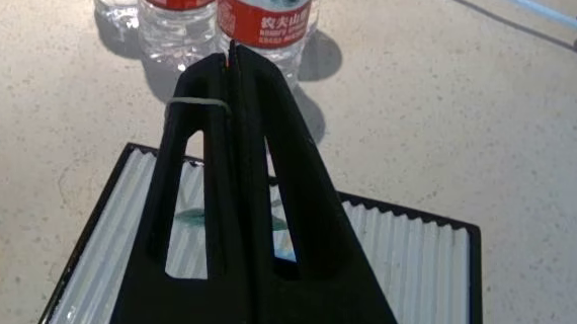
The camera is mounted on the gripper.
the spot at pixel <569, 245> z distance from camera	0.434 m.
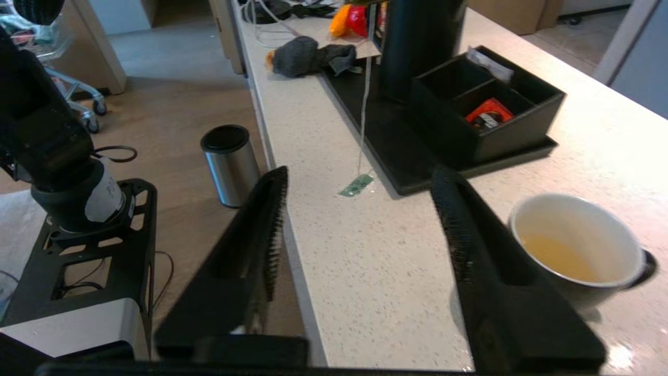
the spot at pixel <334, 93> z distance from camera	0.595 m.
